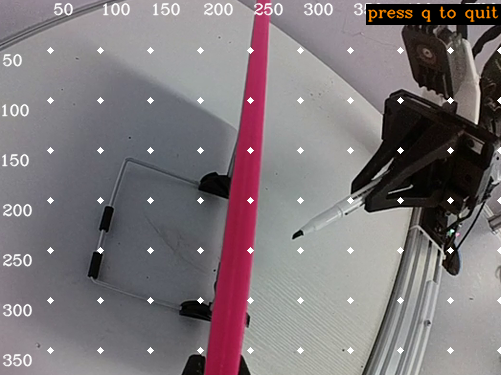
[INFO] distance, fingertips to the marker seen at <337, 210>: 0.132 m.
